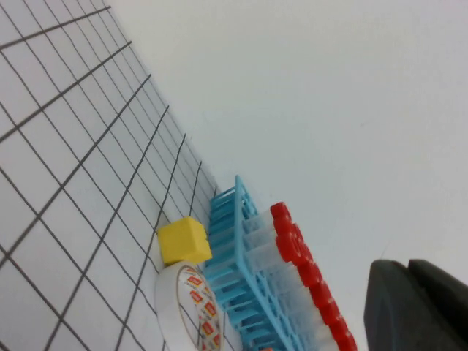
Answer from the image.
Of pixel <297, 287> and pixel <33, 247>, pixel <33, 247> is lower.
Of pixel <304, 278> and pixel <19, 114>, pixel <304, 278> is higher.
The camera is 171mm above the table.
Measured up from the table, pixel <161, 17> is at 50mm.
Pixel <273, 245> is 86mm above the table.
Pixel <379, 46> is 299mm above the table.
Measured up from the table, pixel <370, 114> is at 257mm.
